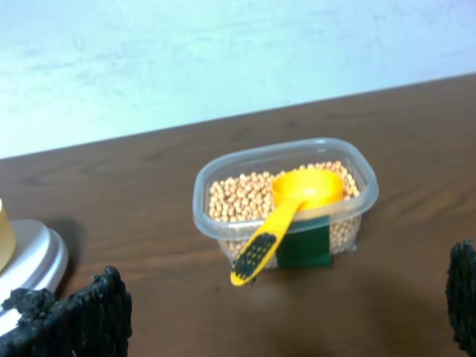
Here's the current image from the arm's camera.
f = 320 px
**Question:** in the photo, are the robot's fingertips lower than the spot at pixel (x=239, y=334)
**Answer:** No.

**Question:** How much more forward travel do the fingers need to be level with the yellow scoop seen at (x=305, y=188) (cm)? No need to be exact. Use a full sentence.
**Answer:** The axial distance from the jaws to the yellow scoop seen at (x=305, y=188) is 19 cm.

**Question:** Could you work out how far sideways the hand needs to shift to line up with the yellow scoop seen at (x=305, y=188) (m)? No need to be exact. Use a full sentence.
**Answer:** The lateral move that lines the hand up with the yellow scoop seen at (x=305, y=188) is 0.03 m right.

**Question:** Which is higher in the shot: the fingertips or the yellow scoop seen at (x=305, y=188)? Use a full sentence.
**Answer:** The yellow scoop seen at (x=305, y=188) is higher in the shot.

